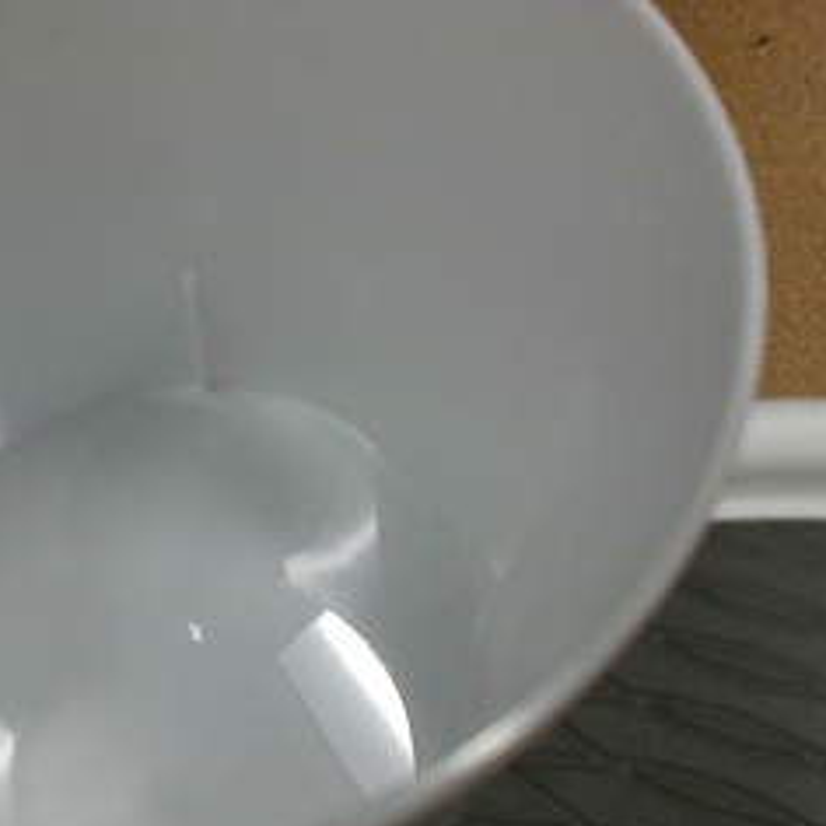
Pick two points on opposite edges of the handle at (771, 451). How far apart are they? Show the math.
True size ≈ 1.8 cm
Endpoints: (771, 400), (771, 519)
Size in pixels = 519 − 400 = 119 px
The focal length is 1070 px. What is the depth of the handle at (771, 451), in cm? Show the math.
Distance from the camera = focal length × true size / size in pixels = 1070 × 1.8 / 119 = 16.2 cm
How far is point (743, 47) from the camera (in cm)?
50.0
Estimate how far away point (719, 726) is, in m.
0.153
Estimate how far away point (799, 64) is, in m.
0.487
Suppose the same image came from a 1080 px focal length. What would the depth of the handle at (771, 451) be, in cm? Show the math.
Distance from the camera = focal length × true size / size in pixels = 1080 × 1.8 / 119 = 16.3 cm
